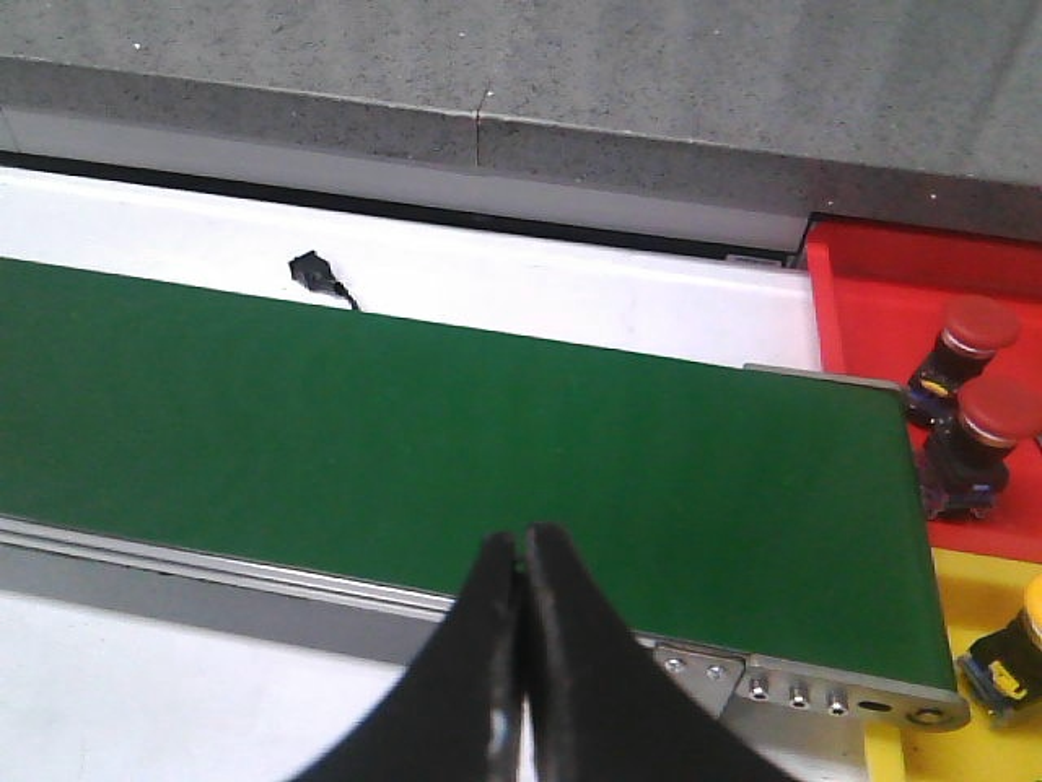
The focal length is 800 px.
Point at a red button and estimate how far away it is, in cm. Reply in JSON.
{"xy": [979, 321], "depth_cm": 41.4}
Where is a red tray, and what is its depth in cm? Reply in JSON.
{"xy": [884, 277], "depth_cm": 54.5}
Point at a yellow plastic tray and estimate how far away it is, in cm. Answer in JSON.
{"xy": [982, 587], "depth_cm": 36.7}
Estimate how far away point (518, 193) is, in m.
0.557
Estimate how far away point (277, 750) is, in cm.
33.6
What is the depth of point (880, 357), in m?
0.500
